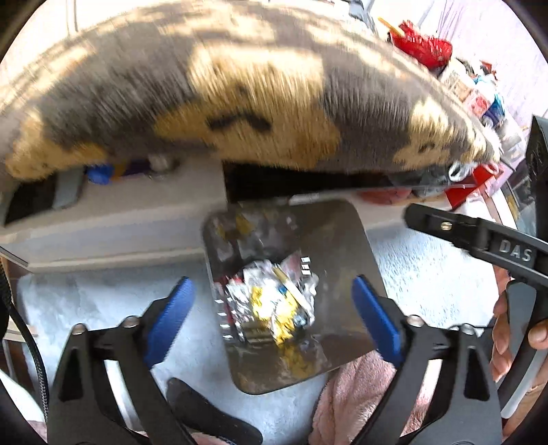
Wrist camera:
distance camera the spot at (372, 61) ~148 mm
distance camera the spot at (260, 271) ~206 mm
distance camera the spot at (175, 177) ~237 mm
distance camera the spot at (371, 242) ~536 mm
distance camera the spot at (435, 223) ~108 mm
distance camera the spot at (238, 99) ~98 mm
